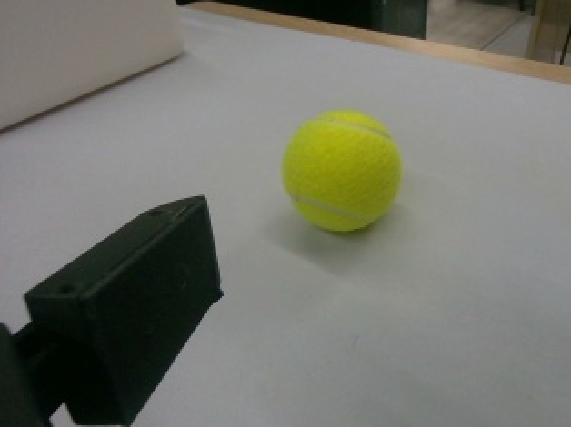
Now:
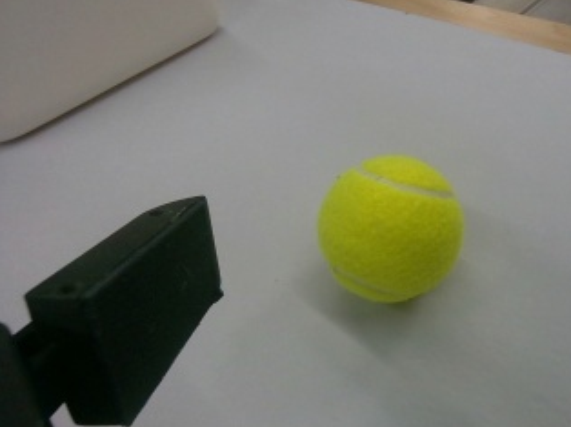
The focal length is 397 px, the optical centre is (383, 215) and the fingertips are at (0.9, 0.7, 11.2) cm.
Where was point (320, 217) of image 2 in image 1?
[284, 156]
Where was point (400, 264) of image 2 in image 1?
[351, 182]
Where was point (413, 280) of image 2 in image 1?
[362, 198]
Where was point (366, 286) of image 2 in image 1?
[323, 208]
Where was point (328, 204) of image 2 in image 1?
[290, 145]
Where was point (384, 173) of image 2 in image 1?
[335, 117]
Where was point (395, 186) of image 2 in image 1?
[344, 124]
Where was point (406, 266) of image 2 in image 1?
[355, 184]
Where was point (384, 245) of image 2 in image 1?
[337, 166]
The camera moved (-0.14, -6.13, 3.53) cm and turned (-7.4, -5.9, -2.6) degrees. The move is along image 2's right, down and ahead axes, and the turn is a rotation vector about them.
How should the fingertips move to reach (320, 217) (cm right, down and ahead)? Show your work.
Same point in image 1: (284, 156)
Lens distortion: small
With the camera's turn undone = (284, 156) rotated by (7.4, 5.9, 2.6) degrees = (328, 100)
Parallax in y = 100 − 217 = -117 px
Pixels from centre = 100 − 215 = -115 px
Depth = (focal length × move down − pixels from centre × move ahead) / parallax = (397 × (-6.13) − (-115) × 3.53) / (-117) = (-2433.61 − (-405.95)) / (-117) = -2027.66 / (-117) = 17.3 cm
Right of the camera = (x − centre x) × depth / focal length = (320 − 383) × 17.3 / 397 = -2.7 cm
Down from the camera = (y − centre y) × depth / focal length = (217 − 215) × 17.3 / 397 = 0.1 cm
Offset = (right, down, depth) − fingertips = (-2.7, 0.1, 17.3) − (0.9, 0.7, 11.2) = (-3.6, -0.6, 6.1) cm
Would the fingertips close on that exact spot? no
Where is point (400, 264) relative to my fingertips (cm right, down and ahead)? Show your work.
Same point in image 1: (351, 182)
Lens distortion: small
With the camera's turn undone = (351, 182) rotated by (7.4, 5.9, 2.6) degrees = (395, 129)
Parallax in y = 129 − 264 = -135 px
Pixels from centre = 129 − 215 = -86 px
Depth = (focal length × move down − pixels from centre × move ahead) / parallax = (397 × (-6.13) − (-86) × 3.53) / (-135) = (-2433.61 − (-303.58)) / (-135) = -2130.03 / (-135) = 15.8 cm
Right of the camera = (x − centre x) × depth / focal length = (400 − 383) × 15.8 / 397 = 0.7 cm
Down from the camera = (y − centre y) × depth / focal length = (264 − 215) × 15.8 / 397 = 2.0 cm
Offset = (right, down, depth) − fingertips = (0.7, 2.0, 15.8) − (0.9, 0.7, 11.2) = (-0.2, 1.3, 4.6) cm
Would the fingertips close on that exact spot? no
